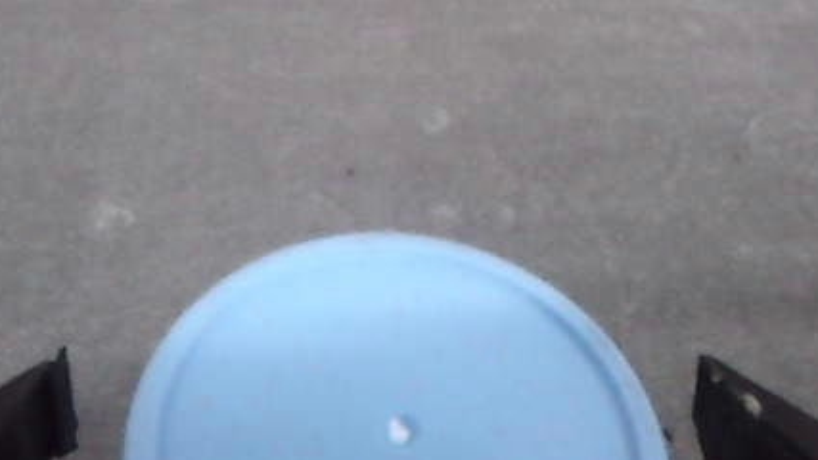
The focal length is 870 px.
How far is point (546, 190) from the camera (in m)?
0.286
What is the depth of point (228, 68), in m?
0.324
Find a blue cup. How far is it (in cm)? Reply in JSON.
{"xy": [389, 443], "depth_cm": 9.0}
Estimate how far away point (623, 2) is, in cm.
38.1
